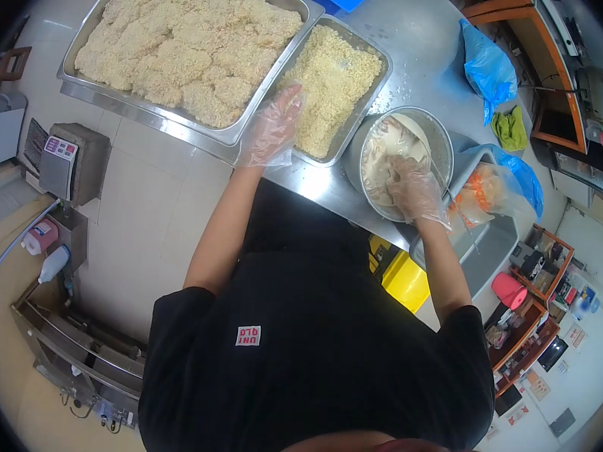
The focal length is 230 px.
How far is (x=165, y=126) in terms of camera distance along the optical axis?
1.336 feet

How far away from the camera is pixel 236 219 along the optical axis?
1.174ft

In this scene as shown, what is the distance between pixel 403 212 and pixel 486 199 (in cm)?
31.2

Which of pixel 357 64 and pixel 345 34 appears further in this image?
pixel 357 64

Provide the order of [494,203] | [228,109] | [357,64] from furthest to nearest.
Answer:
[494,203] > [357,64] > [228,109]

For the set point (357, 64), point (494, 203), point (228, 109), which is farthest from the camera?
point (494, 203)

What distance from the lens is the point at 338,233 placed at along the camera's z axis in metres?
0.503

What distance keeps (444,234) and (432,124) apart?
0.232 meters

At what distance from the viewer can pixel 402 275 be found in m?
1.105

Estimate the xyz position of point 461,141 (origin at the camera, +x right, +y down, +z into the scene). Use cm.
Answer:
(48.3, -26.0, 54.8)

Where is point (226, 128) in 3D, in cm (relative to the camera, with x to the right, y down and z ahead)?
(-12.8, -16.6, 35.5)

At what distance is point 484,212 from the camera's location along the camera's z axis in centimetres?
49.5

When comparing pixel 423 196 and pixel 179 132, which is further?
pixel 179 132

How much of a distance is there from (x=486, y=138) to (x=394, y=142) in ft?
1.425

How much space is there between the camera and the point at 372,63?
0.404 metres

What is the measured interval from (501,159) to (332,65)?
500mm

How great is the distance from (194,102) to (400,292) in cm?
120.6

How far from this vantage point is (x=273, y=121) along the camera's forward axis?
0.344 m

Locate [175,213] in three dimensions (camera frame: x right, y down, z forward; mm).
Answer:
(-852, -84, 1401)

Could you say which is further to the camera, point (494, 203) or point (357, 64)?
point (494, 203)

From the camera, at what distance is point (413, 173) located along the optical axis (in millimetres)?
395

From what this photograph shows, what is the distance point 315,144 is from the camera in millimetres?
470

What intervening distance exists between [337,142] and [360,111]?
0.282 feet
